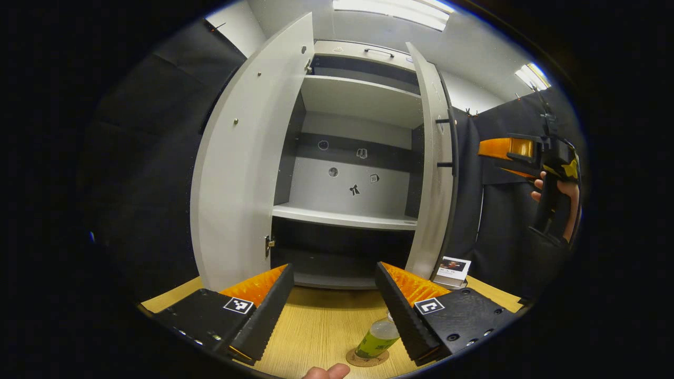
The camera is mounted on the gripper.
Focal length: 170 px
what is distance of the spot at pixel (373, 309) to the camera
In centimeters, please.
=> 39.5 cm
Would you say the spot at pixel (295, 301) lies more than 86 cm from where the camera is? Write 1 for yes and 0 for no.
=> 0
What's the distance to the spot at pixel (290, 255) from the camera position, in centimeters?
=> 51.6 cm
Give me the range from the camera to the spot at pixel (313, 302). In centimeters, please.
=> 41.1 cm
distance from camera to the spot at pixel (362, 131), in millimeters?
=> 630 mm
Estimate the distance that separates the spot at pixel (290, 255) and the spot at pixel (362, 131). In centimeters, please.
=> 58.2 cm
